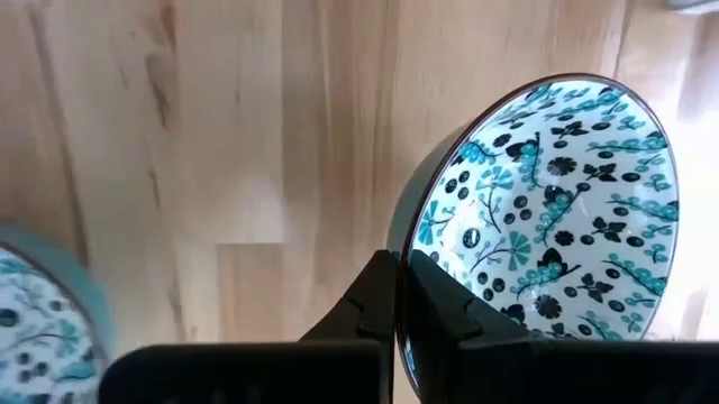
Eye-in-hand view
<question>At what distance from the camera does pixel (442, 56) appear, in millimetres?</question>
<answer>Around 178 mm</answer>
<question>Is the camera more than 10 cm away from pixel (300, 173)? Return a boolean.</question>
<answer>True</answer>
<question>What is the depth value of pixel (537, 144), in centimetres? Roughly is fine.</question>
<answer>Around 14 cm</answer>
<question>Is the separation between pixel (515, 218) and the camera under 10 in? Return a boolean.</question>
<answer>True</answer>
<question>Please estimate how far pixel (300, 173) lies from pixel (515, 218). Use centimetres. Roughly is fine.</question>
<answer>Around 10 cm</answer>
